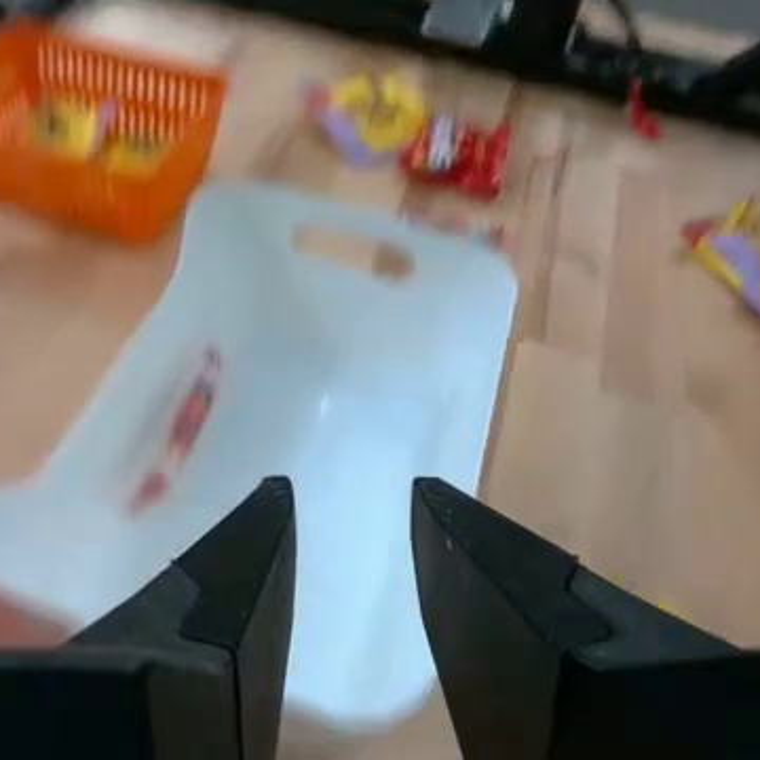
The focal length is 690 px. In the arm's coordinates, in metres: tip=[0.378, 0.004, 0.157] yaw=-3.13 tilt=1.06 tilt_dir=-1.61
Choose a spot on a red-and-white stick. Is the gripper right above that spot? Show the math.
Red-and-white stick: at (180, 431)
Where the gripper would land: (276, 752)
Gap right in the picture ≈ -0.046 m
Gap up in the picture ≈ 0.121 m
Picture right, in the arm's axes = (cos(yaw), sin(yaw)) = (cos(-3.13), sin(-3.13)) = (-1.000, -0.012)
Picture up, in the arm's axes = (-sin(yaw), cos(yaw)) = (0.012, -1.000)
Move = gap right × picture right + gap up × picture up = -0.046 × (-1.000, -0.012) + 0.121 × (0.012, -1.000) = (0.047, -0.120) m
Goal = tip + move = (0.378, 0.004) + (0.047, -0.120) = (0.425, -0.116) m
Distance to move = √(0.047² + (-0.120)²) = 0.129 m
Lined up (within 0.02 m)? 0.129 ≥ 0.02, so no
